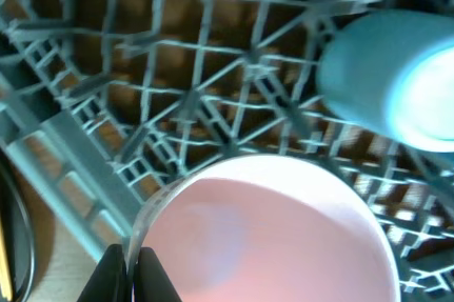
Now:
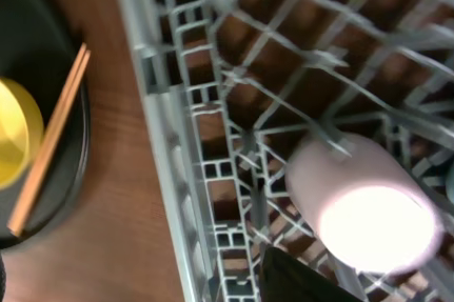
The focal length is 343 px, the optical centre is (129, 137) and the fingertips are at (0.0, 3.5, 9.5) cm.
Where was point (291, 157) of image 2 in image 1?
[182, 133]
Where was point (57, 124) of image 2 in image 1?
out of view
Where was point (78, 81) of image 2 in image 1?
out of view
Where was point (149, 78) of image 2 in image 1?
[9, 128]
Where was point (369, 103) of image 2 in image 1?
[221, 56]
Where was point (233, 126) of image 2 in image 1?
[125, 127]
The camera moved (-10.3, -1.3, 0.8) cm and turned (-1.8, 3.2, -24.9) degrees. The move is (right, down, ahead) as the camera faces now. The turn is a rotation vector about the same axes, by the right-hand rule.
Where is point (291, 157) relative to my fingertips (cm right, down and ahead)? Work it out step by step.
In image 1: (182, 133)
Lens distortion: small
Corrected for the turn = (182, 133) rotated by (1.8, -3.2, 24.9) degrees = (162, 141)
Parallax in x = 162 - 291 = -129 px
Pixels from centre = 162 - 129 = 33 px
Depth = (focal length × move right - pixels from centre × move ahead) / parallax = (343 × (-10.3) - 33 × 0.8) / (-129) = (-3532.9 - 26.4) / (-129) = -3559.3 / (-129) = 27.6 cm
Right of the camera = (x - centre x) × depth / focal length = (291 - 129) × 27.6 / 343 = 13.0 cm
Down from the camera = (y - centre y) × depth / focal length = (157 - 137) × 27.6 / 343 = 1.6 cm
Offset = (right, down, depth) - fingertips = (13.0, 1.6, 27.6) - (0.0, 3.5, 9.5) = (13.0, -1.9, 18.1) cm
If I closed now, would that point be between the fingertips? no
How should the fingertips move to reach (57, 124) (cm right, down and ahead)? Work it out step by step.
In image 1: out of view, so can't triangulate
Depth ≈ 33.7 cm
Right of the camera = (x - centre x) × depth / focal length = (57 - 129) × 33.7 / 343 = -7.1 cm
Down from the camera = (y - centre y) × depth / focal length = (124 - 137) × 33.7 / 343 = -1.3 cm
Offset = (right, down, depth) - fingertips = (-7.1, -1.3, 33.7) - (0.0, 3.5, 9.5) = (-7.1, -4.8, 24.2) cm
If I closed now, would that point be between the fingertips? no
